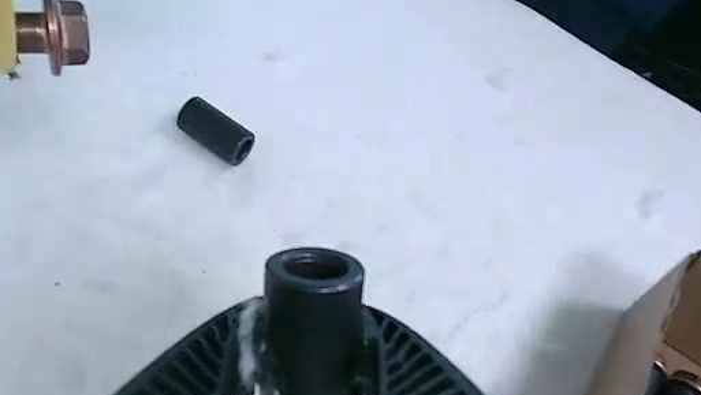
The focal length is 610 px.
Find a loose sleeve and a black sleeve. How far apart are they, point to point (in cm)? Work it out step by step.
Loose sleeve: at (217, 129), depth: about 28.4 cm
Black sleeve: at (313, 349), depth: about 12.0 cm
Offset in the image plane: about 8.3 cm
Depth offset = 28.4 - 12.0 = 16.4 cm
Straight-line distance = sqrt(offset in the image plane^2 + depth offset^2) = sqrt(8.3^2 + 16.4^2) = 18.4 cm
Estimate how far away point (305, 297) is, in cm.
11.7
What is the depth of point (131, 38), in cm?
32.9
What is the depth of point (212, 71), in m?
0.33
